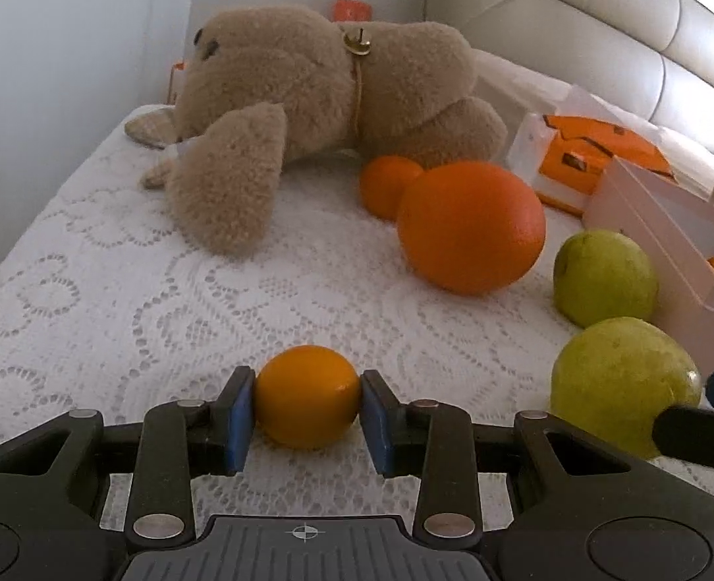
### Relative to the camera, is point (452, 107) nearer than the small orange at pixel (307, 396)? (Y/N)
N

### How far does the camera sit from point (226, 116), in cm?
Depth: 24.2 centimetres.

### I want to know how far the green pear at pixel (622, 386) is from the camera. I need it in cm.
Its depth is about 15.0 centimetres.

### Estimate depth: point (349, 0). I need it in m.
Close to 1.363 metres.

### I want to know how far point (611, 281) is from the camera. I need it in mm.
239 millimetres or so.

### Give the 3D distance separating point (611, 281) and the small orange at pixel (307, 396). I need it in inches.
It's about 7.3 inches.

